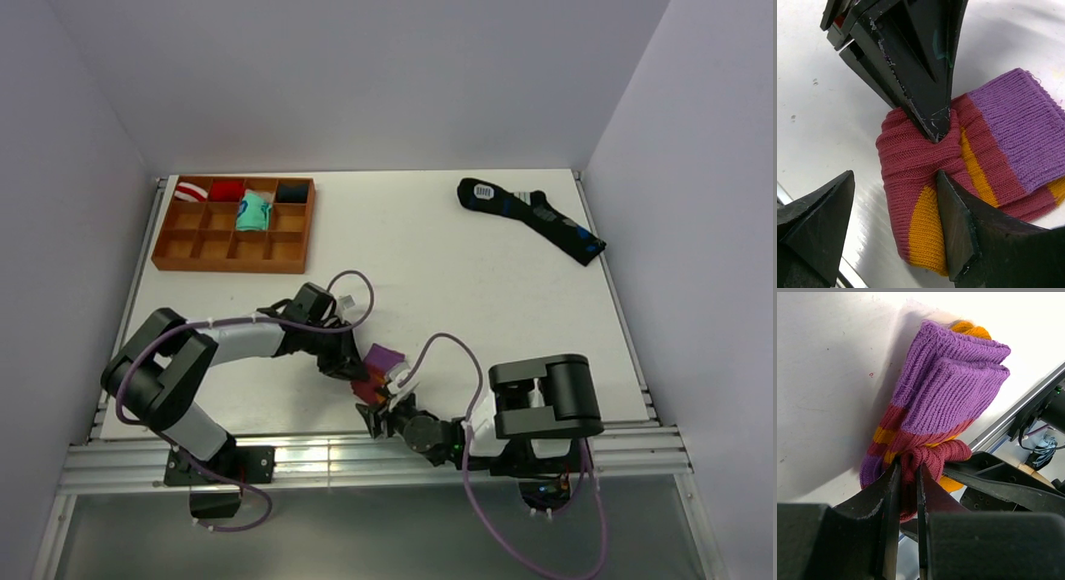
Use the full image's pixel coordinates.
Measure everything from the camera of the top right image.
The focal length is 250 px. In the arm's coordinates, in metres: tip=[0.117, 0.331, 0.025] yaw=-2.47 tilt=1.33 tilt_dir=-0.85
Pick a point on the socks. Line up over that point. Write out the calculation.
Socks: at (991, 149)
Where the gripper would land: (894, 177)
Gap right in the image ~ 0.059 m
Gap up in the image ~ 0.015 m
Image right, in the arm's axes = (cos(yaw), sin(yaw)) = (cos(-2.47), sin(-2.47)) = (-0.783, -0.622)
Image up, in the arm's axes = (-sin(yaw), cos(yaw)) = (0.622, -0.783)
Move = gap right * image right + gap up * image up = 0.059 * (-0.783, -0.622) + 0.015 * (0.622, -0.783) = (-0.037, -0.048) m
Target = tip + move = (0.117, 0.331) + (-0.037, -0.048) = (0.080, 0.283) m
Length of the move = sqrt((-0.037)**2 + (-0.048)**2) = 0.061 m
Lined up to begin with (within 0.02 m)? 0.061 >= 0.02, so no
